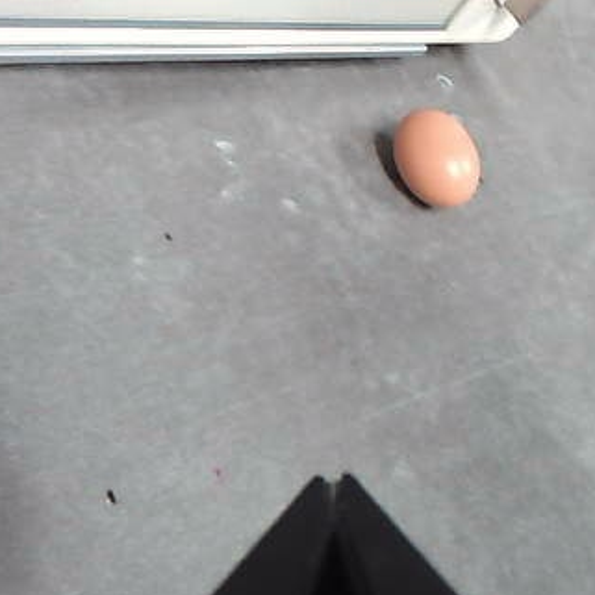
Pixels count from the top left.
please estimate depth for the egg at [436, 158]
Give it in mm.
Around 456 millimeters.

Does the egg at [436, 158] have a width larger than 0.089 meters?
Nope.

